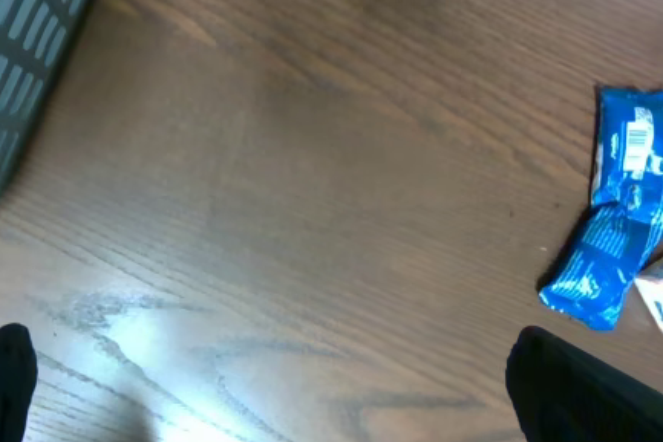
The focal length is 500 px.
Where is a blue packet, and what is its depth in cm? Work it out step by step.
Location: (623, 230)
Endpoints: (584, 322), (653, 93)
Apparent size = √((653 - 584)² + (322 - 93)²) = 239 px
Physical size ≈ 18.7 cm
Distance from the camera = focal length · physical size / apparent size = 500 · 18.7 / 239 = 39.1 cm
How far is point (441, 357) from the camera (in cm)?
37.8
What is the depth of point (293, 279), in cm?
36.9
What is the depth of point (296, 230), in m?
0.37
